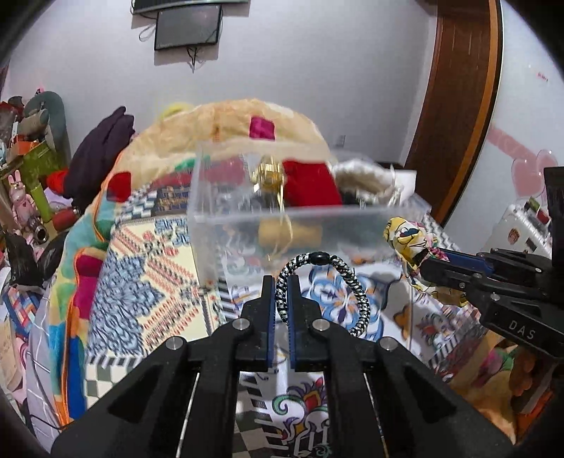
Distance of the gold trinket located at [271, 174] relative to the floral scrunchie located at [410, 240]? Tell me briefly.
The distance is about 5.2 inches.
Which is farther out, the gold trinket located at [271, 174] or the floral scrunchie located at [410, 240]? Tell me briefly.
The more distant is the gold trinket.
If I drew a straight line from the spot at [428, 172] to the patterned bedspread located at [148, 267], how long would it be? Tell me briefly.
That's roughly 87.4 inches.
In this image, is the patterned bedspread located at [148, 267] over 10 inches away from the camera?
no
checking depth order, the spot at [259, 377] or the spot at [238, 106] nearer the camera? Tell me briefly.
Closer: the spot at [259, 377]
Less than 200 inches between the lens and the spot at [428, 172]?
yes
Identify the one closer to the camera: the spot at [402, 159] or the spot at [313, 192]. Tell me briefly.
Pretty sure it's the spot at [313, 192].
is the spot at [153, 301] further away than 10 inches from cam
no
